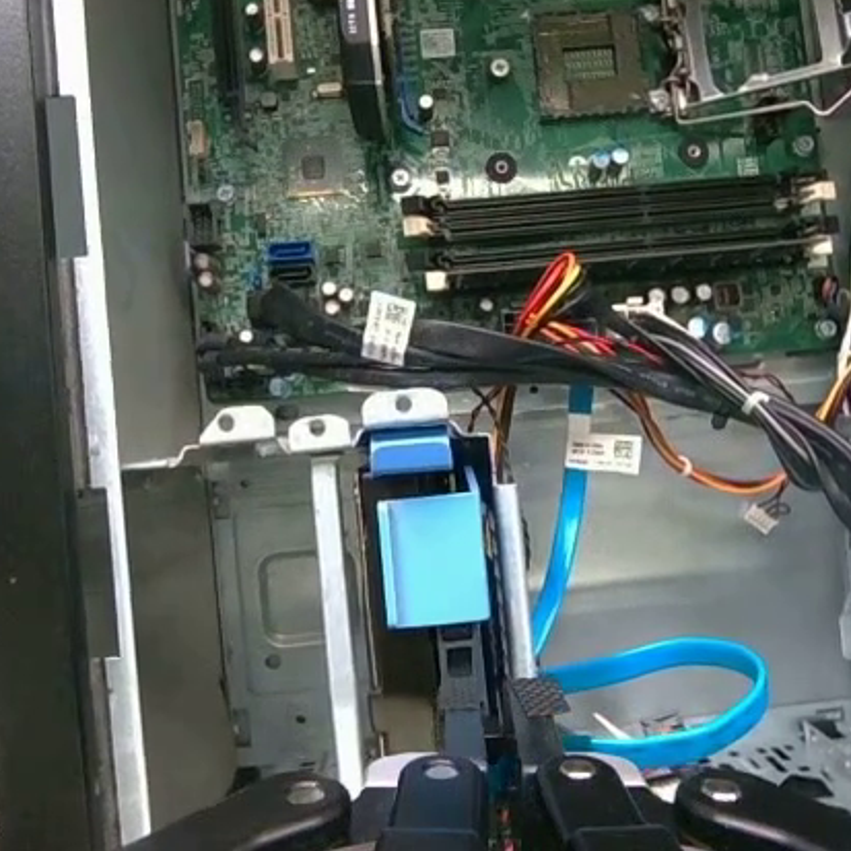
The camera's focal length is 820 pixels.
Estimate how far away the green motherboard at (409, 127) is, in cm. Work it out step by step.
Actual size ≈ 24.0 cm
Edges: (184, 127), (814, 127)
Size in the image = 814 - 184 = 630 px
Depth = focal length * actual size / size in the image = 820 * 24.0 / 630 = 31.2 cm
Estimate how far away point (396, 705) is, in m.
0.168
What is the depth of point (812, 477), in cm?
24.1
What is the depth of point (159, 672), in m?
0.230
